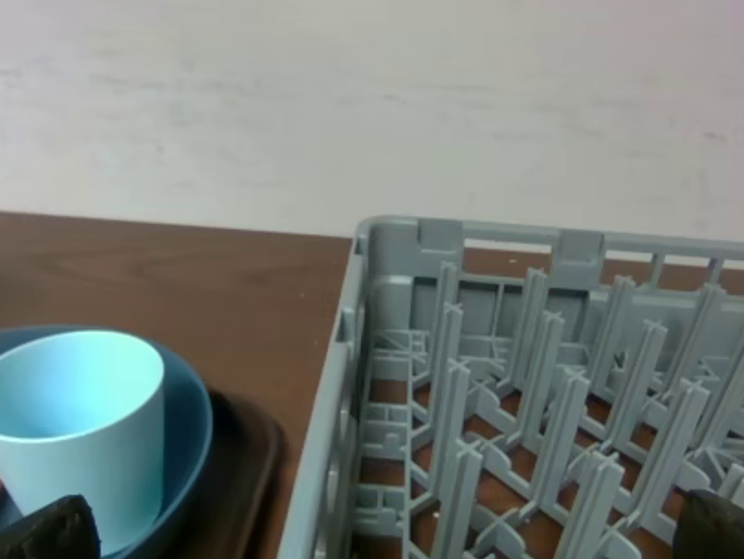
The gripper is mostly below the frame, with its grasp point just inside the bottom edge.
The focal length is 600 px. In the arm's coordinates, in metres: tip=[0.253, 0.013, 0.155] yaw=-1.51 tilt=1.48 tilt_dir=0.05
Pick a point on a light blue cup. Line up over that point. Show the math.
Light blue cup: at (61, 402)
Going straight down, the gripper lands: below the image
Offset right in the image: about -0.144 m
Offset up in the image: about 0.159 m
Image right, in the arm's axes = (cos(yaw), sin(yaw)) = (cos(-1.51), sin(-1.51)) = (0.061, -0.998)
Image up, in the arm's axes = (-sin(yaw), cos(yaw)) = (0.998, 0.061)
Move = offset right * image right + offset up * image up = -0.144 * (0.061, -0.998) + 0.159 * (0.998, 0.061) = (0.150, 0.153) m
Target = tip + move = (0.253, 0.013) + (0.150, 0.153) = (0.403, 0.166) m
Distance to move = sqrt(0.150^2 + 0.153^2) = 0.214 m
Lined up already (within 0.02 m)? 0.214 >= 0.02, so no
